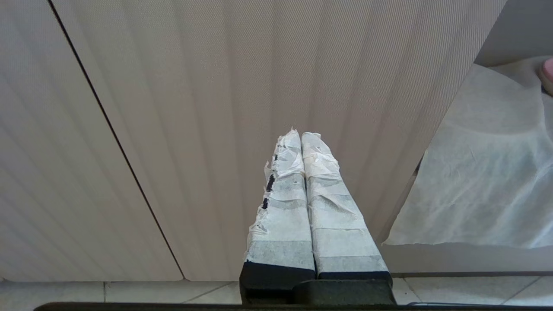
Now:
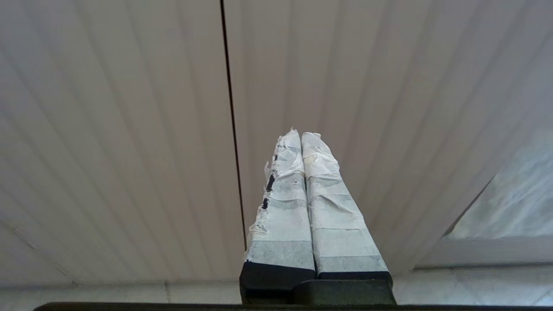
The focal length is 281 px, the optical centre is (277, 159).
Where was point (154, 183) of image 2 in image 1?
[39, 177]
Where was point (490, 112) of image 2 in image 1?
[380, 107]
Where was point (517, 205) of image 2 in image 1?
[450, 210]
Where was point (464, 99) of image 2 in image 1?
[344, 92]
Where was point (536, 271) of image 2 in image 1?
[492, 280]
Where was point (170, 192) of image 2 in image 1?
[60, 187]
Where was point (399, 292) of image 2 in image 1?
hidden
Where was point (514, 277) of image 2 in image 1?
[468, 286]
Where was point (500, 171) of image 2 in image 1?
[420, 173]
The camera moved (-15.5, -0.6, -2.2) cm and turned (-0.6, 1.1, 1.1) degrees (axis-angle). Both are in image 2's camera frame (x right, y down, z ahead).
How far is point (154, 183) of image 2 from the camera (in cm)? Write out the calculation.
In image 1: (39, 177)
Lens distortion: small
Without the rotation = (39, 177) rotated by (0.6, -1.1, -1.1) degrees = (30, 179)
Disparity in x = 30 − 154 = -124 px
Pixels from centre = 30 − 277 = -247 px
Depth = (focal length × move right − pixels from centre × move ahead) ÷ disparity = (281 × (-15.5) − (-247) × (-2.2)) ÷ (-124) = (-4355.5 − 543.4) ÷ (-124) = -4898.9 ÷ (-124) = 39.5 cm
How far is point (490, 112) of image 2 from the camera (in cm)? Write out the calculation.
In image 1: (380, 107)
Lens distortion: small
Without the rotation = (380, 107) rotated by (0.6, -1.1, -1.1) degrees = (373, 102)
Disparity in x = 373 − 490 = -117 px
Pixels from centre = 373 − 277 = 96 px
Depth = (focal length × move right − pixels from centre × move ahead) ÷ disparity = (281 × (-15.5) − 96 × (-2.2)) ÷ (-117) = (-4355.5 − (-211.2)) ÷ (-117) = -4144.3 ÷ (-117) = 35.4 cm
